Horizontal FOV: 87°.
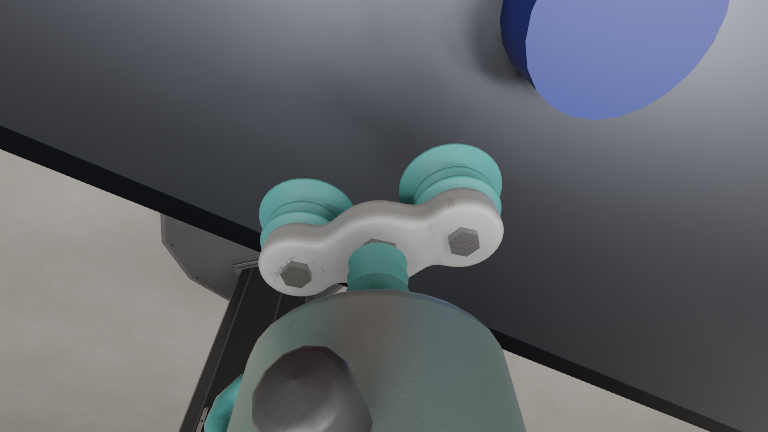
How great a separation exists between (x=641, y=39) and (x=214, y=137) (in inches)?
9.82

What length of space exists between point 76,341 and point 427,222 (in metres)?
2.221

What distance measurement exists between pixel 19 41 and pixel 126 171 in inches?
3.59

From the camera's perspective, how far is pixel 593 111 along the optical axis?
0.211 m

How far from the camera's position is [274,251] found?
0.368 feet

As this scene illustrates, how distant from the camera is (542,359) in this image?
0.422 m

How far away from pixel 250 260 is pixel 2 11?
3.240 ft

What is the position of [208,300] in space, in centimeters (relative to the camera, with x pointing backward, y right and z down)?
(-163.3, -70.6, 34.0)

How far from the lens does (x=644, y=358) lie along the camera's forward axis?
424mm

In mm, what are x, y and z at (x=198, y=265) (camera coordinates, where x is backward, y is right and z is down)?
(-1176, -538, 143)

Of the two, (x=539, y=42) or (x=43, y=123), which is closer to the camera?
(x=539, y=42)

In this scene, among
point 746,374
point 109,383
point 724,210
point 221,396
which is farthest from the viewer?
point 109,383

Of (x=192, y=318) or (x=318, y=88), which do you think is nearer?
(x=318, y=88)

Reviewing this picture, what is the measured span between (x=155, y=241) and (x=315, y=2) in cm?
146.7

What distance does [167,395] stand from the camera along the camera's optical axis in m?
2.038

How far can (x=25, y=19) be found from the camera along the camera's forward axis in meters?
0.228

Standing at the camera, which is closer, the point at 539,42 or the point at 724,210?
the point at 539,42

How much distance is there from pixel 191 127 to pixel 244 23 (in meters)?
0.079

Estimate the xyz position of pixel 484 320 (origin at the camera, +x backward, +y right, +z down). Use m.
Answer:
(-0.385, 0.095, 0.099)

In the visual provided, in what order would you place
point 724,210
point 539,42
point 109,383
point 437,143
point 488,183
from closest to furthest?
point 488,183 → point 539,42 → point 437,143 → point 724,210 → point 109,383

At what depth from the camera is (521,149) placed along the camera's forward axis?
0.279 meters

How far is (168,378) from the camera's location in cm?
195.0

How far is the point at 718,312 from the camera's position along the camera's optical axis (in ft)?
1.253
